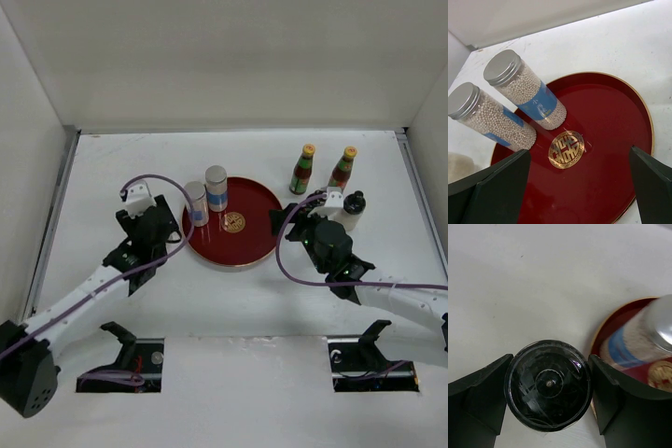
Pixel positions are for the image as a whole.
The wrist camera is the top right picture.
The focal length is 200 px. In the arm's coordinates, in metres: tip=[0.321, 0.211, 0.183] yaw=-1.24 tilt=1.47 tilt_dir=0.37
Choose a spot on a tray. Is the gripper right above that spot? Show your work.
Tray: at (610, 171)
Going straight down, the gripper lands at: (631, 199)
Offset right in the image ≈ -0.026 m
Offset up in the image ≈ 0.046 m
Image right, in the arm's axes = (cos(yaw), sin(yaw)) = (cos(-1.24), sin(-1.24)) = (0.325, -0.946)
Image up, in the arm's axes = (-sin(yaw), cos(yaw)) = (0.946, 0.325)
Move = offset right × image right + offset up × image up = -0.026 × (0.325, -0.946) + 0.046 × (0.946, 0.325) = (0.035, 0.040) m
New position = tip + move = (0.321, 0.211) + (0.035, 0.040) = (0.356, 0.251) m
Length of the move = √(0.035² + 0.040²) = 0.053 m
Lined up (within 0.02 m)? 0.053 ≥ 0.02, so no
